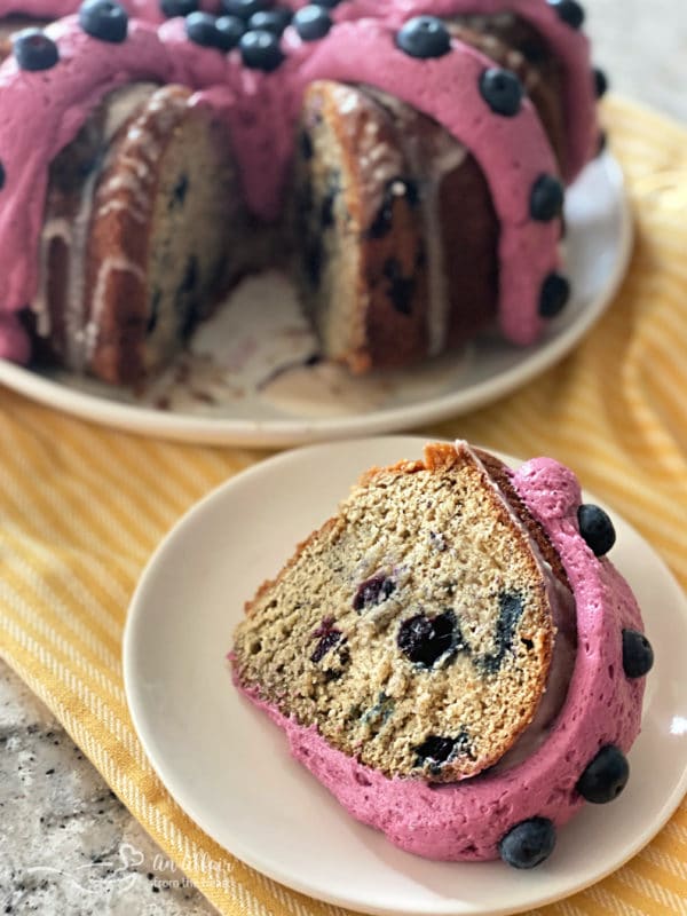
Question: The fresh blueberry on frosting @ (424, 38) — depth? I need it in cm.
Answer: 51.0 cm.

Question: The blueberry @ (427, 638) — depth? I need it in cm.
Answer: 41.6 cm.

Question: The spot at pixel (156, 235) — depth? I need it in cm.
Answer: 52.9 cm.

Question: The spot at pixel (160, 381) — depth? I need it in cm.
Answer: 55.0 cm.

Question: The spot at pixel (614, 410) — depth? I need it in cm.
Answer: 55.3 cm.

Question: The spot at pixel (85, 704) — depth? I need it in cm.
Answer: 44.8 cm.

